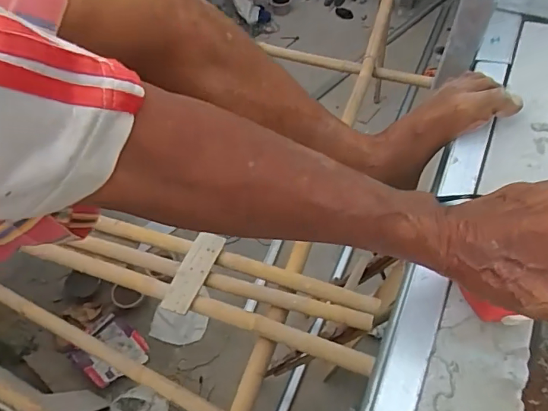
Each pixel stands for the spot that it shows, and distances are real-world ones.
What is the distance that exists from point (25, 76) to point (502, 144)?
0.46m

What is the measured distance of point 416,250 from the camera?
11.55 inches

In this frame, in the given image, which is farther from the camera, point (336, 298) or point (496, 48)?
point (336, 298)

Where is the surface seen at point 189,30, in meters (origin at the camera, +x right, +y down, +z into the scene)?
(-0.063, -0.130, 0.339)

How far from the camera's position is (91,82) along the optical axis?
223 mm

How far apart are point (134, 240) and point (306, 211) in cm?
166.6

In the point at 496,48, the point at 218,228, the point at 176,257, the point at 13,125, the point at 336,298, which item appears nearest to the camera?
the point at 13,125

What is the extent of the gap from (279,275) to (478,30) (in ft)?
4.16

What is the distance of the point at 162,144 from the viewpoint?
0.839ft

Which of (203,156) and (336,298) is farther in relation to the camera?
(336,298)

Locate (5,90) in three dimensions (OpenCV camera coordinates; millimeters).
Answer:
(-107, -46, 184)

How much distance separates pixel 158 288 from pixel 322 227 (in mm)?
1518

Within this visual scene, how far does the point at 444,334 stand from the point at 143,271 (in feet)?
5.09

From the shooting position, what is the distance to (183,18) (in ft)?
1.09

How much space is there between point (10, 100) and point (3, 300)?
201.8 cm

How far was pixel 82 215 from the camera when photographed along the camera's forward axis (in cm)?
41.6

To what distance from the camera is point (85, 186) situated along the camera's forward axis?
25.1 centimetres

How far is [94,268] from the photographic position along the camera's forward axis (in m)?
1.79

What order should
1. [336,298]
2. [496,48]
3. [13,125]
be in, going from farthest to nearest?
[336,298], [496,48], [13,125]

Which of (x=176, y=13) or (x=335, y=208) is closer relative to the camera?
(x=335, y=208)

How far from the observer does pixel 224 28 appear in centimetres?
37.3

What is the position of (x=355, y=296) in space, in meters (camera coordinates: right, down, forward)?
(0.287, 0.322, 1.599)

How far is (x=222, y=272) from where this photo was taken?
1706 millimetres
